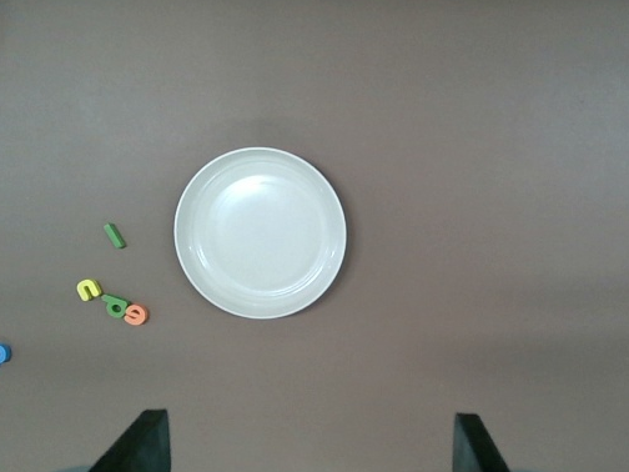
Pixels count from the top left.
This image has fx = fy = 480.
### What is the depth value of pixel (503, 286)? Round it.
roughly 56 cm

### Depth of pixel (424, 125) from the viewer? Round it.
roughly 56 cm

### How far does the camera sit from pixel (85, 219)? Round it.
roughly 61 cm

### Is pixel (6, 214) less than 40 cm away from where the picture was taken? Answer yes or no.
no

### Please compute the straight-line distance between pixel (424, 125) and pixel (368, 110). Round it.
roughly 7 cm

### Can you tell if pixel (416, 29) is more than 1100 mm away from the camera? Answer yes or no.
no

